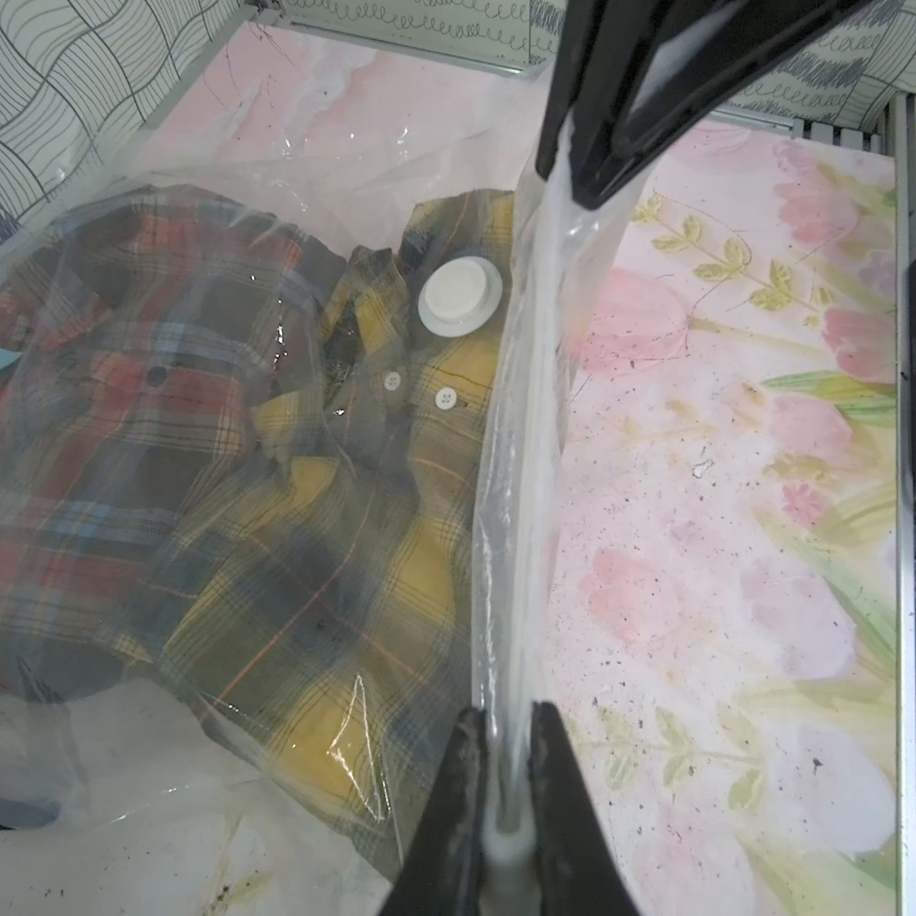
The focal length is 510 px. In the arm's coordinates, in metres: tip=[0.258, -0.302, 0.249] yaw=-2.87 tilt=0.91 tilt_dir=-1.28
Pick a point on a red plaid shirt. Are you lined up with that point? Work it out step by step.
Red plaid shirt: at (102, 411)
Where the gripper would land if lowered straight down: (510, 736)
Error right in the image ≈ -0.260 m
Error up in the image ≈ 0.160 m
Image right, in the arm's axes = (cos(yaw), sin(yaw)) = (cos(-2.87), sin(-2.87)) = (-0.963, -0.268)
Image up, in the arm's axes = (-sin(yaw), cos(yaw)) = (0.268, -0.963)
Move = error right × image right + error up × image up = -0.260 × (-0.963, -0.268) + 0.160 × (0.268, -0.963) = (0.293, -0.084) m
Target = tip + move = (0.258, -0.302) + (0.293, -0.084) = (0.551, -0.386) m
Distance to move = √(0.293² + (-0.084)²) = 0.305 m
Lined up (within 0.02 m)? 0.305 ≥ 0.02, so no
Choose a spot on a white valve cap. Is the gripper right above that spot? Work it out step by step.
White valve cap: at (461, 298)
Where the gripper would land if lowered straight down: (510, 736)
Error right in the image ≈ -0.032 m
Error up in the image ≈ 0.206 m
Image right, in the arm's axes = (cos(yaw), sin(yaw)) = (cos(-2.87), sin(-2.87)) = (-0.963, -0.268)
Image up, in the arm's axes = (-sin(yaw), cos(yaw)) = (0.268, -0.963)
Move = error right × image right + error up × image up = -0.032 × (-0.963, -0.268) + 0.206 × (0.268, -0.963) = (0.086, -0.190) m
Target = tip + move = (0.258, -0.302) + (0.086, -0.190) = (0.344, -0.492) m
Distance to move = √(0.086² + (-0.190)²) = 0.209 m
Lined up (within 0.02 m)? 0.209 ≥ 0.02, so no
